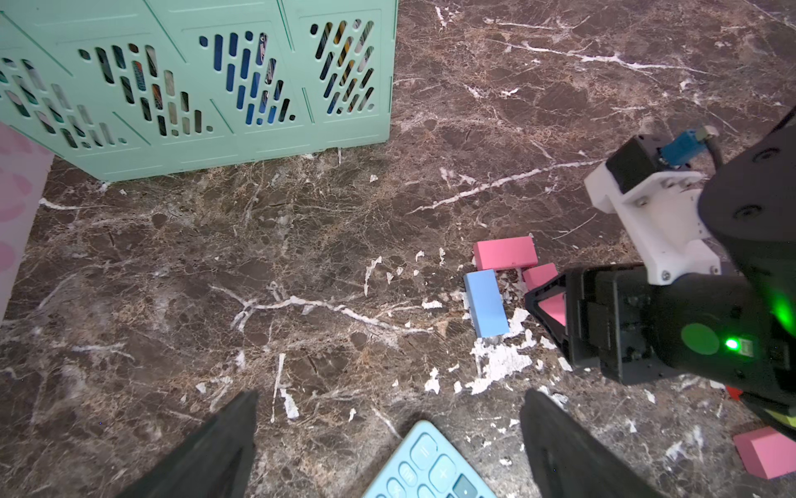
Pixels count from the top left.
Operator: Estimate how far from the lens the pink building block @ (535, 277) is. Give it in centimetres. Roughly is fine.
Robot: Roughly 28 cm.
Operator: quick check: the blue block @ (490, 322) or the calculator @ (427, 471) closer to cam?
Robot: The calculator.
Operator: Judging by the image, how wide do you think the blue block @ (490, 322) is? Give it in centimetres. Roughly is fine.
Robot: Roughly 3 cm.
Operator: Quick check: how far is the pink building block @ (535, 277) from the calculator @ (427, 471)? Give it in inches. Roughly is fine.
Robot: Roughly 8 in.
